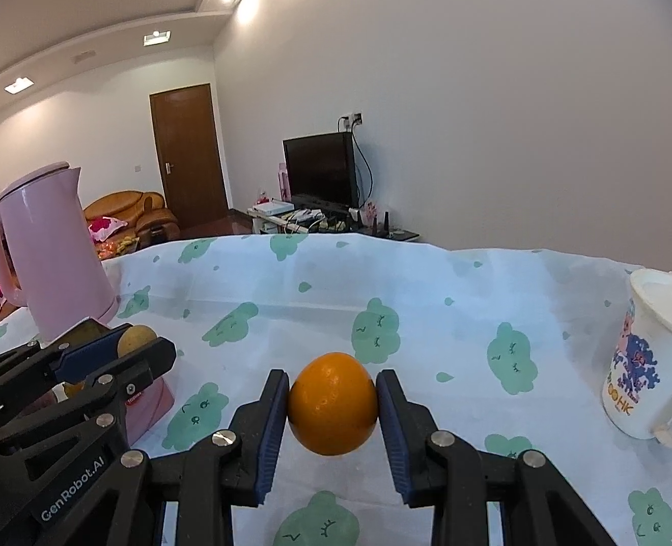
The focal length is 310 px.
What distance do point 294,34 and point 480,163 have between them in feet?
5.802

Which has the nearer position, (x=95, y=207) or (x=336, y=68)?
(x=336, y=68)

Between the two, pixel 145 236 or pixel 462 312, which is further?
pixel 145 236

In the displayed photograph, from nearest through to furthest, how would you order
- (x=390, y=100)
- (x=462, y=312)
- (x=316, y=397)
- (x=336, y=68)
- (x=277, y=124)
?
(x=316, y=397) → (x=462, y=312) → (x=390, y=100) → (x=336, y=68) → (x=277, y=124)

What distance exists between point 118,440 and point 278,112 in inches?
107.38

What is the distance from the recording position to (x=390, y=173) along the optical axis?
1586 mm

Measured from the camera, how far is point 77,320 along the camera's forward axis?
295 mm

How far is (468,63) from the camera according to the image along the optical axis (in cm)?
98.7

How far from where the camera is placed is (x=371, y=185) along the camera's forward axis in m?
1.738

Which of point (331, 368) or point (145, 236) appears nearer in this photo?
point (331, 368)

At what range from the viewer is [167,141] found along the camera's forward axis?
3.524 metres

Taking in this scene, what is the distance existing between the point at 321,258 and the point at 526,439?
247 millimetres

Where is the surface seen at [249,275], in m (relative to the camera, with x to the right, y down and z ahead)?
(-0.095, 0.002, 0.337)

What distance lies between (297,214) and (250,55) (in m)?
1.968

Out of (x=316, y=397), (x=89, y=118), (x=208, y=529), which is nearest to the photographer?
(x=208, y=529)

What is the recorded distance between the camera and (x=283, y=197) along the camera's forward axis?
8.242ft

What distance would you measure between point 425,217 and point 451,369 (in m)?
1.349

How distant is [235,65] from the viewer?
9.361 ft

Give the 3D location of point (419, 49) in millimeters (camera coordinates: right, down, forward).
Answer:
(385, -1048, 1143)

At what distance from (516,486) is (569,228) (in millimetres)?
1174

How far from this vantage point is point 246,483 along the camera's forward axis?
0.059 metres

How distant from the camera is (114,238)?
2.702 metres

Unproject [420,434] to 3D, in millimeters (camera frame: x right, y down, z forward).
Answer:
(23, 44, 75)
